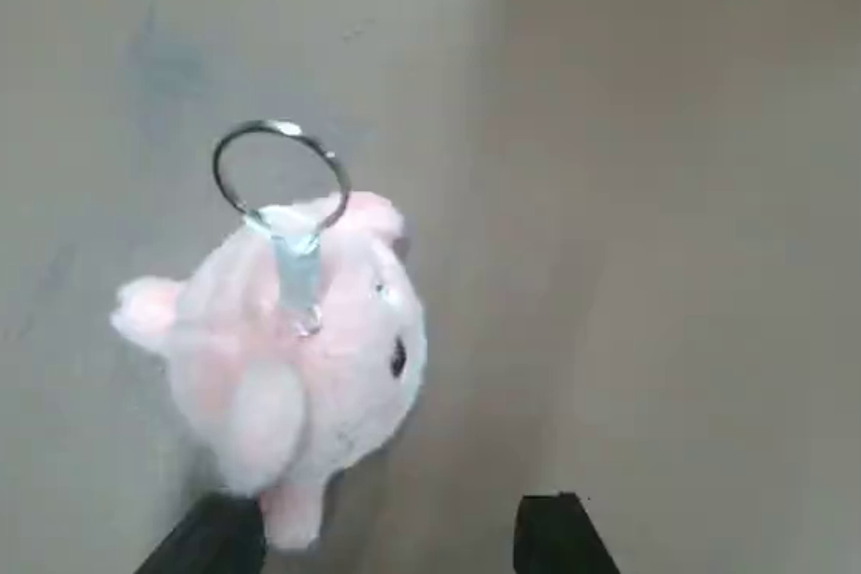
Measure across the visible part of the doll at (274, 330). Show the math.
True size ≈ 8.7 cm
Endpoints: (195, 439), (375, 194)
Size in the image = √((375 - 195)² + (439 - 194)²) = 304 px
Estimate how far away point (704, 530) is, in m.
0.237
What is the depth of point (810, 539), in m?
0.246
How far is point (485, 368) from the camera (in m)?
0.228
